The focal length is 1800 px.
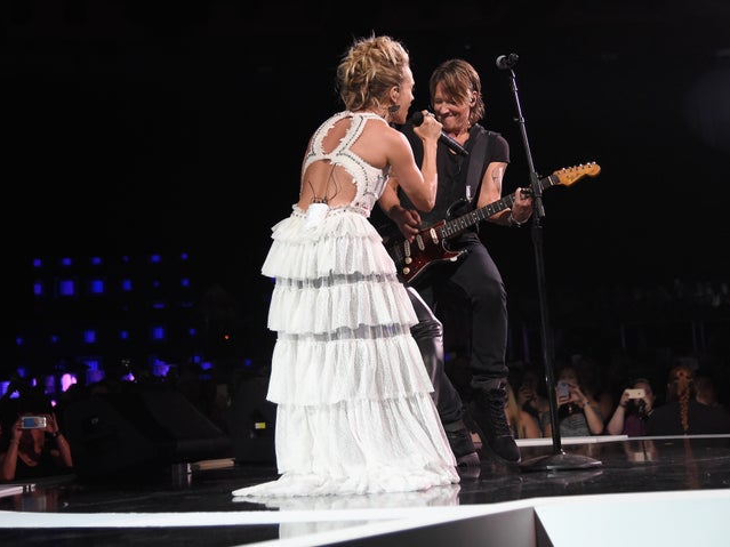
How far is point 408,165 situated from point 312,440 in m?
0.95

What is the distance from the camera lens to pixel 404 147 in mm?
5774

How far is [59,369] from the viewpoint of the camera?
23.6 meters

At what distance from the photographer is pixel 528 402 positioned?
12.2m

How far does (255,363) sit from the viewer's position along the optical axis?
20758 mm

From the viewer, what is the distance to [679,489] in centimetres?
421

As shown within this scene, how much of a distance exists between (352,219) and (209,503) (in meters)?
1.11

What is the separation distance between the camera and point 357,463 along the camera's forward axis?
209 inches

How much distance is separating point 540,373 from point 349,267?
9699 mm

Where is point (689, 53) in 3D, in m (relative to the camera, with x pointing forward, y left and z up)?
(16.42, -2.96, 2.01)

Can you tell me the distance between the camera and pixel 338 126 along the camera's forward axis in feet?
19.3

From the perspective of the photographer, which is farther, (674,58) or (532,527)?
(674,58)

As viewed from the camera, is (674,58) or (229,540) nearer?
(229,540)

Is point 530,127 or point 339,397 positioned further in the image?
point 530,127

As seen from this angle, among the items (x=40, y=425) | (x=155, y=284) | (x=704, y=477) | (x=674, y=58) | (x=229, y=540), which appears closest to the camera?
(x=229, y=540)

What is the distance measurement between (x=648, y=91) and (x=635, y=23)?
1.99m

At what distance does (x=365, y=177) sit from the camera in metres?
5.76

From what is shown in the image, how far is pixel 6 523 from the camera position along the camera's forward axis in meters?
4.61

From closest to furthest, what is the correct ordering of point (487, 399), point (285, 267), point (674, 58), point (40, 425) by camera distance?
point (285, 267), point (487, 399), point (40, 425), point (674, 58)

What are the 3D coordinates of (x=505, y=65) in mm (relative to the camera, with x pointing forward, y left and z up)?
(6284, -490, 725)

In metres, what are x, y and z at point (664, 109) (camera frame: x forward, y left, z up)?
(17.91, -2.97, 1.63)

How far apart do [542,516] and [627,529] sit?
19 cm

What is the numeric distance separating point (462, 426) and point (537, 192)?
995 mm
